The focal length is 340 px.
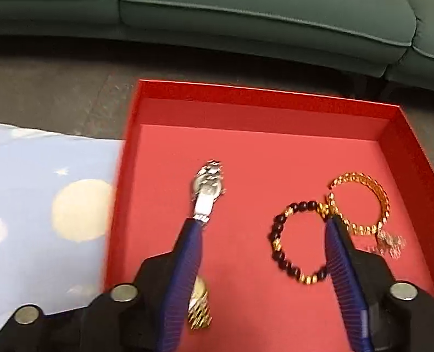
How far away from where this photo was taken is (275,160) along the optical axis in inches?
11.34

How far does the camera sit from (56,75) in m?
0.905

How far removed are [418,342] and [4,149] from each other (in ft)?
1.013

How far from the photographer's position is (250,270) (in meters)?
0.227

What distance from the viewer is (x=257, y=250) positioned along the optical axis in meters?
0.237

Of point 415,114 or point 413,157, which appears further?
point 415,114

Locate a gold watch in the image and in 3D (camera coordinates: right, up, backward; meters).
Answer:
(200, 305), at (-0.011, -0.078, -0.195)

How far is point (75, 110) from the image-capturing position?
0.833 metres

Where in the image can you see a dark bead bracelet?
[291, 258]

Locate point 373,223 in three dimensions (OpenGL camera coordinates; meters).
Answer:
(0.128, -0.041, -0.259)

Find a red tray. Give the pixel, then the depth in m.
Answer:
(263,116), 0.290 m

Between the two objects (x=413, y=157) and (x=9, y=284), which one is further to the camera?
(x=413, y=157)

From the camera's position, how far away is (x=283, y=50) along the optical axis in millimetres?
743

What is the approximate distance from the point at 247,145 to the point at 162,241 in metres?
0.115

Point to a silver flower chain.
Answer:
(390, 244)

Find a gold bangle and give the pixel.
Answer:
[360,203]

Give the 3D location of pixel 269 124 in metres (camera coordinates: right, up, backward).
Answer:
(0.046, 0.046, -0.297)

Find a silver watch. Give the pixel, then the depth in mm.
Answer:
(209, 187), 245 mm

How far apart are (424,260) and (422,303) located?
21.4 cm

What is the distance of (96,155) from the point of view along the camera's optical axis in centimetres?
26.8

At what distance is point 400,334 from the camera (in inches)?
2.56

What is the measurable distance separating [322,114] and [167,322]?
0.253 meters

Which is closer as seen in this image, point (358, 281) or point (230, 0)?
point (358, 281)
